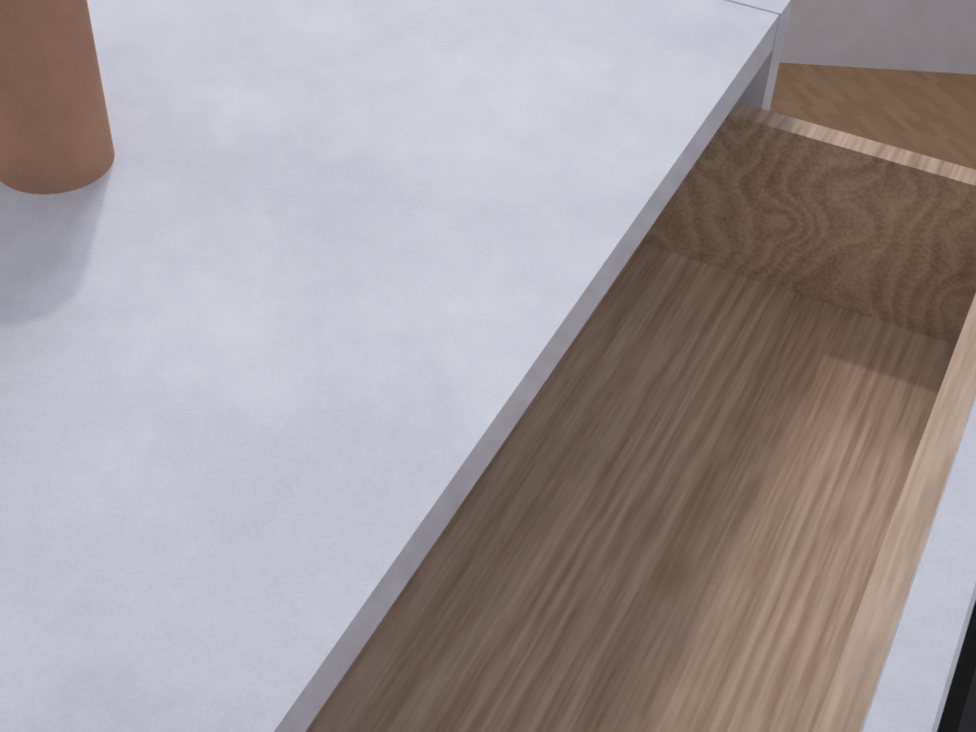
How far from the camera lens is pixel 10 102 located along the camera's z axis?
12.25 inches

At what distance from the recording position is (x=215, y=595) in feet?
0.803

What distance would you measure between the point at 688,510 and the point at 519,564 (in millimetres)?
51

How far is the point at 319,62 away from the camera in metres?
0.377

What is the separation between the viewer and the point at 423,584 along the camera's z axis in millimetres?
354

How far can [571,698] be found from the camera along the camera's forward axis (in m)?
0.331

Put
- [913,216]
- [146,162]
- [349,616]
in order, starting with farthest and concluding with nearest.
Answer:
1. [913,216]
2. [146,162]
3. [349,616]

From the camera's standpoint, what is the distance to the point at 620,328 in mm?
430

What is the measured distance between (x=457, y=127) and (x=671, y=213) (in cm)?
11.5

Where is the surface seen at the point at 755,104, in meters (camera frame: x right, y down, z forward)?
(0.084, -0.082, 0.428)

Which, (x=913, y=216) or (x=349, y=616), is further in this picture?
(x=913, y=216)

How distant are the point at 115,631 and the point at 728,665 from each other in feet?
0.534

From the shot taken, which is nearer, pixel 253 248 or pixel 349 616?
pixel 349 616

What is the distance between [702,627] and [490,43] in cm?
17.1

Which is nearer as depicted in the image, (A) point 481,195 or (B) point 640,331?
(A) point 481,195

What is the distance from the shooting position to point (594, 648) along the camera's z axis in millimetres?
342

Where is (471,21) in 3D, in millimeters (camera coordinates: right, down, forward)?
(-5, -100, 396)

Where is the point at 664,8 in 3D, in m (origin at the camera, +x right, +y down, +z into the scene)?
(0.052, -0.106, 0.406)

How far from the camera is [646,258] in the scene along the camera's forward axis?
455 millimetres

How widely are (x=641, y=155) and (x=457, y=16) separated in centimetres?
8.3

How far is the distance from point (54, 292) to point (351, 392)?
74 millimetres

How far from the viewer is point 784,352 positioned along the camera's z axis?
16.70 inches

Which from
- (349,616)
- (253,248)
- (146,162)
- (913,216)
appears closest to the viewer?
(349,616)
